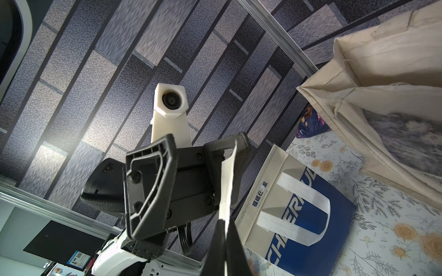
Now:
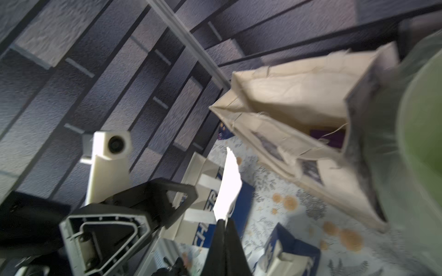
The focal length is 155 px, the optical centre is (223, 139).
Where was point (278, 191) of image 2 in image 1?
[408, 220]
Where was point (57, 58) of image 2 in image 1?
[158, 58]
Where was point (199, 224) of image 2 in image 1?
[275, 235]
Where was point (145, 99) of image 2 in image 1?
[222, 92]
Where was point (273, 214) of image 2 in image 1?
[397, 256]
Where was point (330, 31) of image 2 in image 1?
out of view
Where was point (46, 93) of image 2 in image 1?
[150, 88]
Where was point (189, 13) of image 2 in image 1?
out of view
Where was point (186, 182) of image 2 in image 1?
[261, 179]
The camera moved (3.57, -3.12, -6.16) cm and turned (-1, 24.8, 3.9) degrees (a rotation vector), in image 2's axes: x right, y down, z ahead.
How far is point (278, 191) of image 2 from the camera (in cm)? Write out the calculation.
Match in image 1: (408, 220)
Lens distortion: small, but non-square pixels can throw off triangulation
Depth by eye ≈ 49.3 cm
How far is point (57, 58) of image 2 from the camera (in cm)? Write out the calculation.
Match in image 1: (158, 58)
Lens distortion: small, but non-square pixels can throw off triangulation
Depth by eye ≈ 46.2 cm
